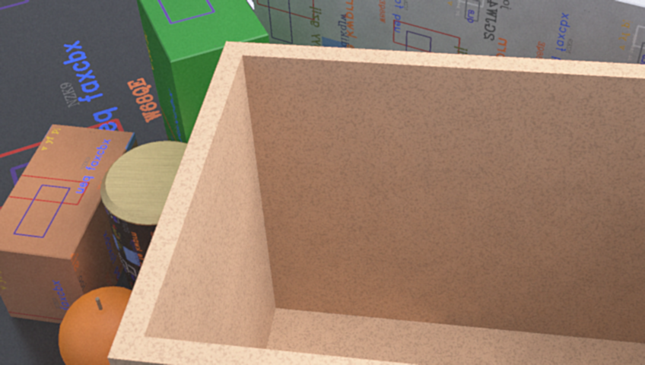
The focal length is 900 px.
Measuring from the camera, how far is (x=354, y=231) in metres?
0.552

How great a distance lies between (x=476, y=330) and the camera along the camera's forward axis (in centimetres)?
60.1

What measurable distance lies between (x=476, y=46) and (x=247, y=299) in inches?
8.58

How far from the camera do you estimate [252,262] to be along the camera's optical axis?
0.534 m

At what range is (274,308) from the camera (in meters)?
0.616

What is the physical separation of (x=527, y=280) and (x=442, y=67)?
0.173 m

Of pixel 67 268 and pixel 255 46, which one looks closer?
pixel 255 46

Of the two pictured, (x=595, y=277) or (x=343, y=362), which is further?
(x=595, y=277)

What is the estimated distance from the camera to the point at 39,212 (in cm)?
59.6

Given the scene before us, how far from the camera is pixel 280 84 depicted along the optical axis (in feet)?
1.569

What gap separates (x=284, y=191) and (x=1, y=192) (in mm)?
296

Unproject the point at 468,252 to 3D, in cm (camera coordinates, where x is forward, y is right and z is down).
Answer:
(55.1, 8.9, 4.3)

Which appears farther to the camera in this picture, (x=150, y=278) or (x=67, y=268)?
(x=67, y=268)

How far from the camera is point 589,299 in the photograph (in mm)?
564

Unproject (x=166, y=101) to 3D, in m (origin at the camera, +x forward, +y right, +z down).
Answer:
(0.633, -0.110, -0.057)

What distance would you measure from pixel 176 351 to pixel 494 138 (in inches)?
8.80

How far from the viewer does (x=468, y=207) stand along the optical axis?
1.715 ft
